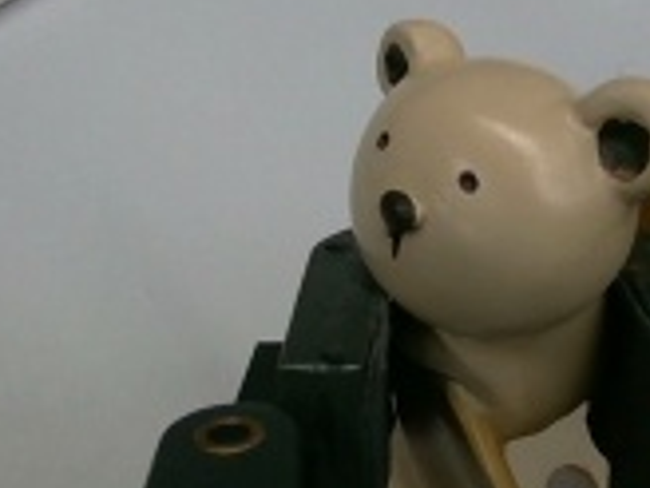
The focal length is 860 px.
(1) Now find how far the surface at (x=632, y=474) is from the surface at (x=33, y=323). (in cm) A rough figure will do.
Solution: 16 cm
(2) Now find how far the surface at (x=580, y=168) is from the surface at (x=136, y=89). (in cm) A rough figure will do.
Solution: 19 cm
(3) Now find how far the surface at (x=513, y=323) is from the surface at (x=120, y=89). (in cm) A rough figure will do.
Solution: 19 cm
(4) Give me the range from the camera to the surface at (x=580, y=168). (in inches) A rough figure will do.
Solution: 3 in
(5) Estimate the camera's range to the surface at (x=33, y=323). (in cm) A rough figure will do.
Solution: 21 cm
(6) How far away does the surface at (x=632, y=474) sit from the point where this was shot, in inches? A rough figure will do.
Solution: 3 in
